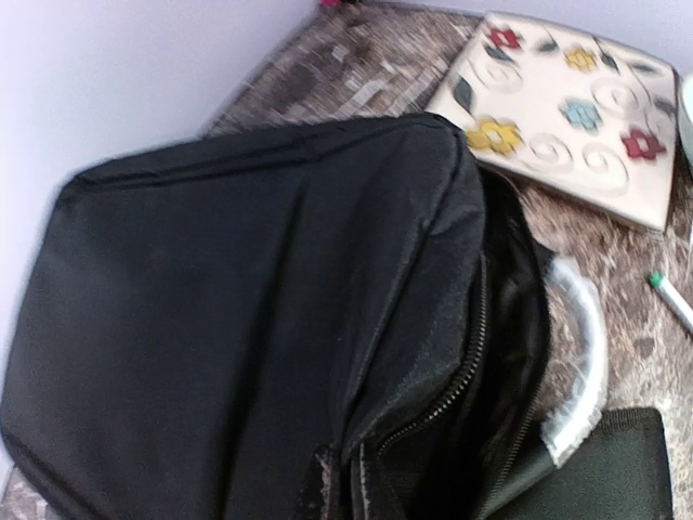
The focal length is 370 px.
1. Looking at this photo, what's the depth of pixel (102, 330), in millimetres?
268 millimetres
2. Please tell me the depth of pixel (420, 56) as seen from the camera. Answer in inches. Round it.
13 inches
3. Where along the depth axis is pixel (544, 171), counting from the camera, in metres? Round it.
0.23 metres
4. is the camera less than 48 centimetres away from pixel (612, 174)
yes
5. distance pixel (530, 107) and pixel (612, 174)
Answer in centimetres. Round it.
9 centimetres
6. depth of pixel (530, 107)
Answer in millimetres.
262 millimetres
